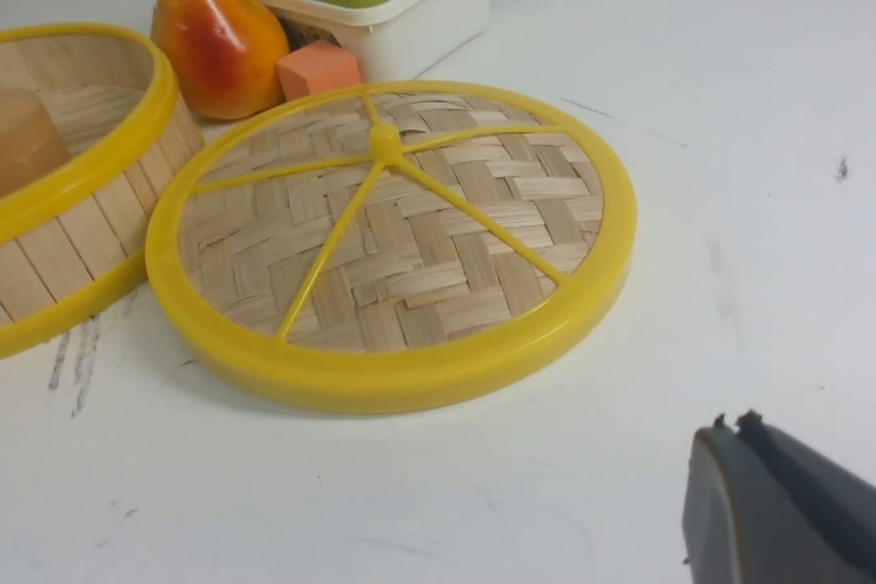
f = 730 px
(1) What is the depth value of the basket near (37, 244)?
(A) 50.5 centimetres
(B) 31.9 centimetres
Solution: B
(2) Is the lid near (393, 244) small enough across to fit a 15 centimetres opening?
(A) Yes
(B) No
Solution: B
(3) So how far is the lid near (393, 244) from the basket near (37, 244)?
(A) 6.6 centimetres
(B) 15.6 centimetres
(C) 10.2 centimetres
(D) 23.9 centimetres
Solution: B
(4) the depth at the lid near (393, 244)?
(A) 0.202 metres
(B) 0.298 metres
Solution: B
